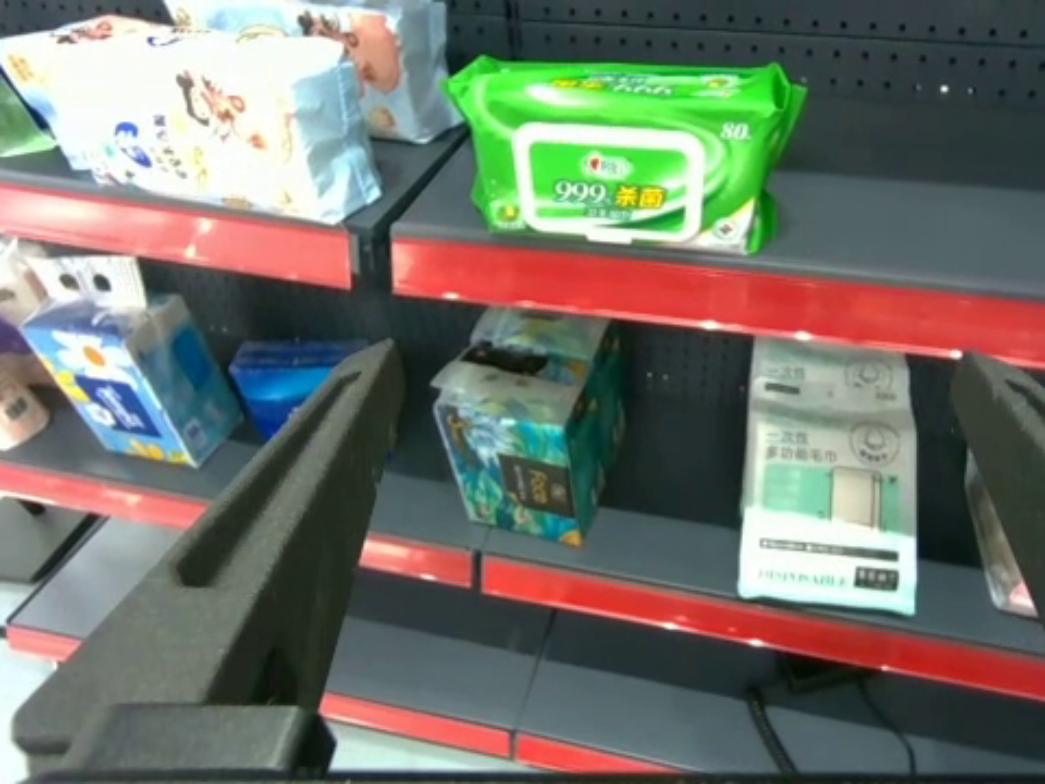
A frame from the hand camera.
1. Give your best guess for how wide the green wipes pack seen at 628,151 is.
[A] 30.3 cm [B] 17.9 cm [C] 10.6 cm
C
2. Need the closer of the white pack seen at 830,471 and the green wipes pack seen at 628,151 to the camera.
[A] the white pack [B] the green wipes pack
B
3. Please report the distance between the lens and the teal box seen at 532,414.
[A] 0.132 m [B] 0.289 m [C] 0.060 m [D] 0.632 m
D
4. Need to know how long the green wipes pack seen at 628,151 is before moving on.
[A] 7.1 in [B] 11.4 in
A
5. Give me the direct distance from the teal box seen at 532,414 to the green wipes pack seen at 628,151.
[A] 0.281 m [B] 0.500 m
A
